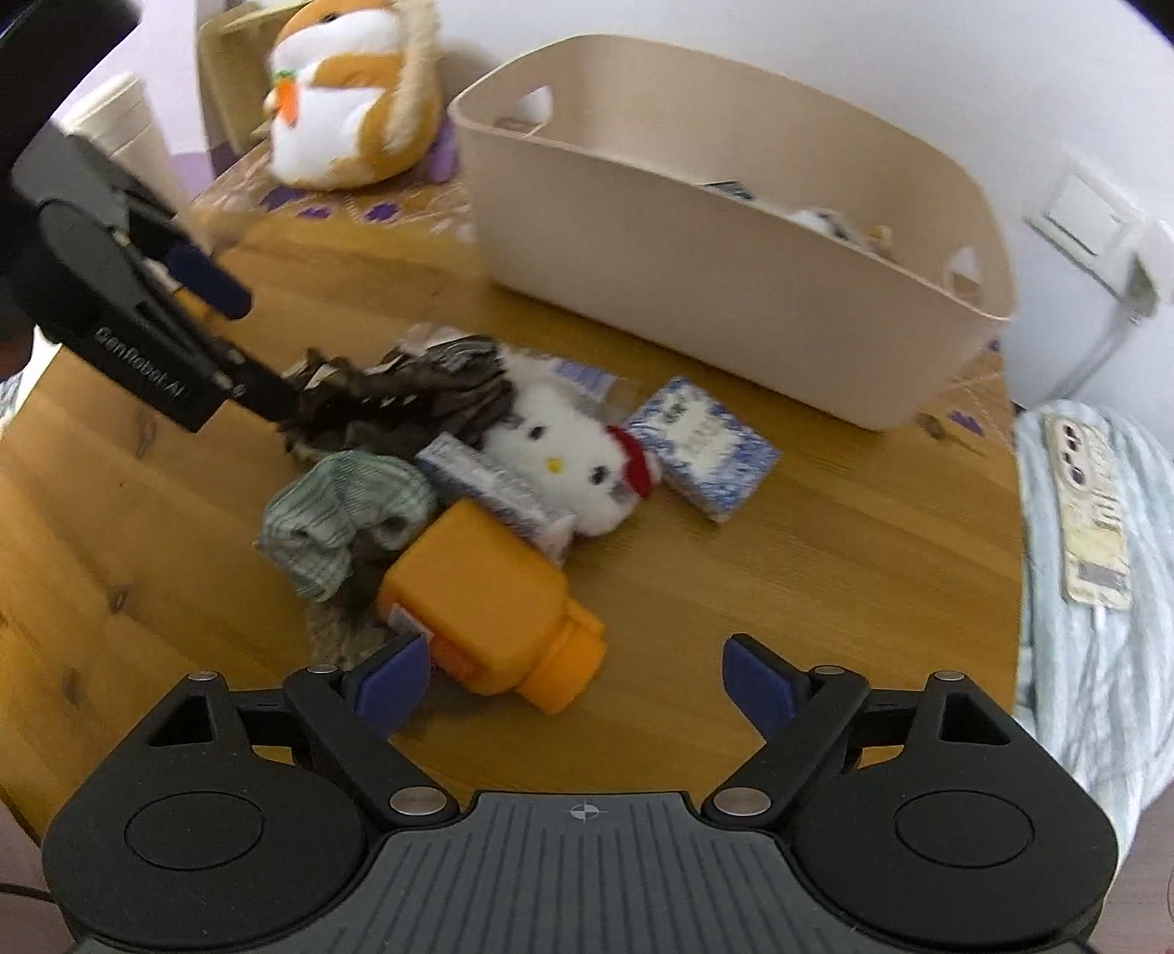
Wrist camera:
Treating the image as a 2D array with row 0 at the bottom, is the orange plush near (352,104) in a lower-numbered row than the orange bottle near (503,624)?
A) yes
B) no
Answer:
B
Does the orange plush near (352,104) miss out on being the more distant of it and the orange bottle near (503,624) from the lens?
A) no
B) yes
Answer:
A
Suppose two copies of the orange plush near (352,104) slid sideways at the same speed in opposite directions. Which way, left or right, is the one that exits the photo last going?
A) right
B) left
Answer:
A
